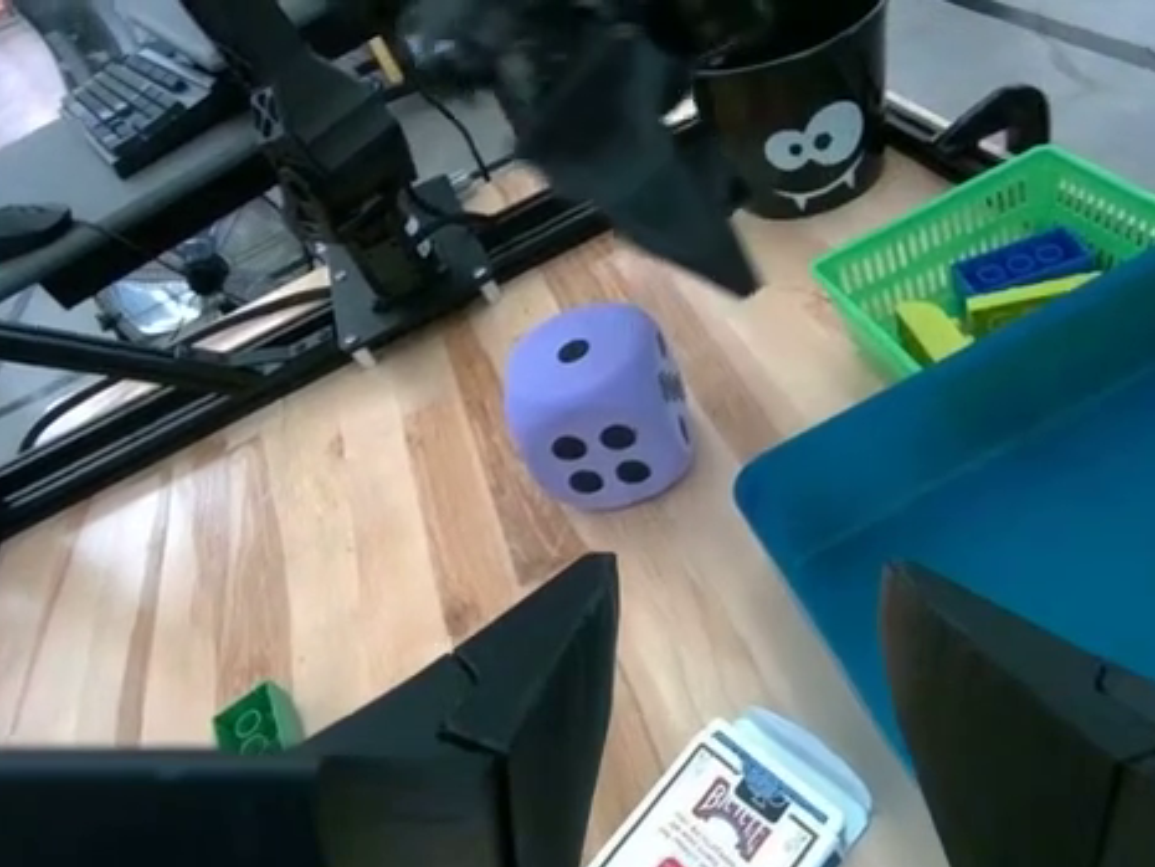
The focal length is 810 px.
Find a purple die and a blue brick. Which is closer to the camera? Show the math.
Purple die: at (592, 398), depth ≈ 37.9 cm
Blue brick: at (1051, 257), depth ≈ 42.6 cm
Comparison: 37.9 < 42.6
Answer: purple die
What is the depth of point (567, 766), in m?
0.079
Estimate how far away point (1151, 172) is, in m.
1.842
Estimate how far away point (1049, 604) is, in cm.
32.6
